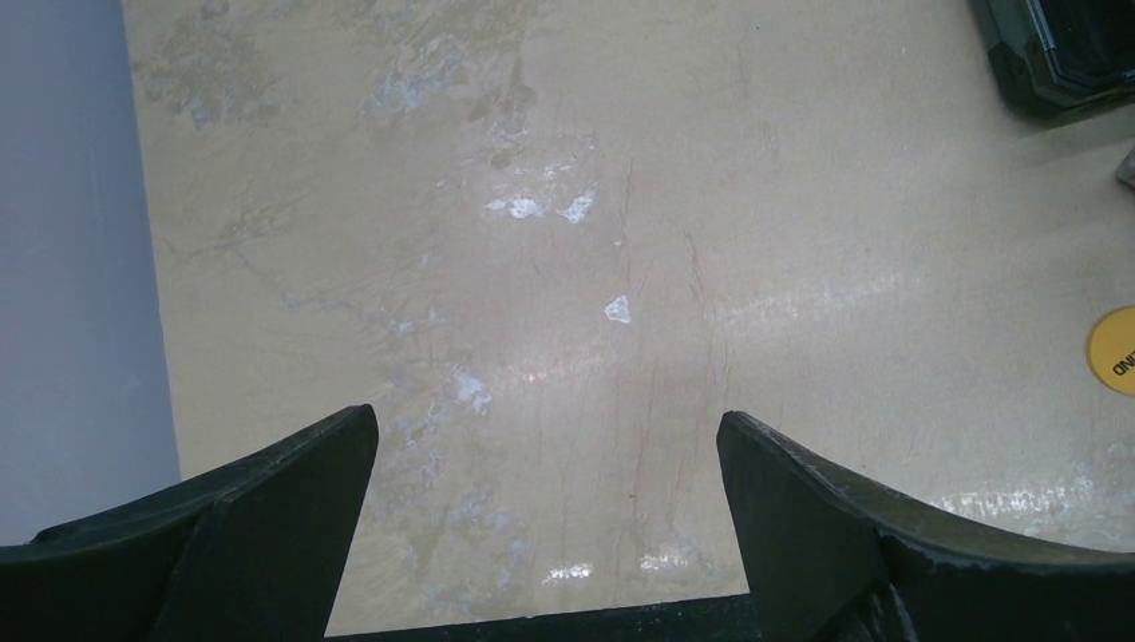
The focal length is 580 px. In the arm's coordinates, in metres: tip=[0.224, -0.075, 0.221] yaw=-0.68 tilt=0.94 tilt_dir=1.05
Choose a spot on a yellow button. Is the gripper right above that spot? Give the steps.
Yellow button: pixel (1104, 344)
Where the gripper would land: (632, 392)
Gap right in the image ~ 0.255 m
Gap up in the image ~ 0.027 m
Image right, in the arm's axes = (cos(yaw), sin(yaw)) = (cos(-0.68), sin(-0.68)) = (0.778, -0.629)
Image up, in the arm's axes = (-sin(yaw), cos(yaw)) = (0.629, 0.778)
Move = gap right * image right + gap up * image up = 0.255 * (0.778, -0.629) + 0.027 * (0.629, 0.778) = (0.215, -0.139) m
Target = tip + move = (0.224, -0.075) + (0.215, -0.139) = (0.439, -0.214) m
Distance to move = sqrt(0.215**2 + (-0.139)**2) = 0.256 m
Lined up (within 0.02 m)? 0.256 >= 0.02, so no
